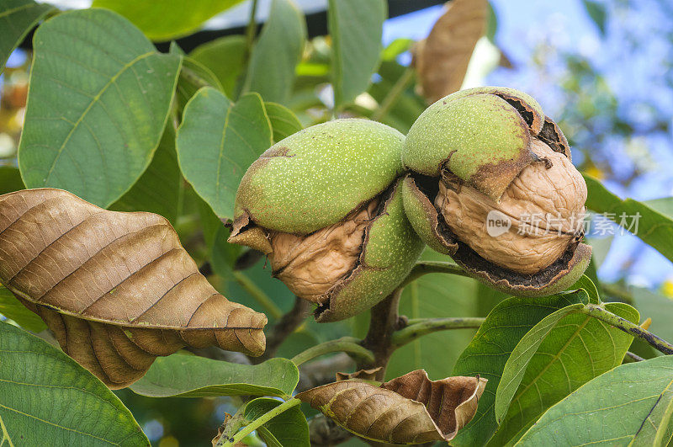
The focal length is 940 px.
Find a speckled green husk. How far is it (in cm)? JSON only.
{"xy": [486, 167], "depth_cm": 22.2}
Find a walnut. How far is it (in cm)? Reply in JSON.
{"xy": [524, 209], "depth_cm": 22.7}
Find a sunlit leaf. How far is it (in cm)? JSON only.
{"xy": [94, 105], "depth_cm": 28.7}
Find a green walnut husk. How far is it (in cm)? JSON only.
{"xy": [500, 181], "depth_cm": 22.1}
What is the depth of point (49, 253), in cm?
22.0
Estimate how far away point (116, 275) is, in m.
0.223
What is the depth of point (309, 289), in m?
0.244
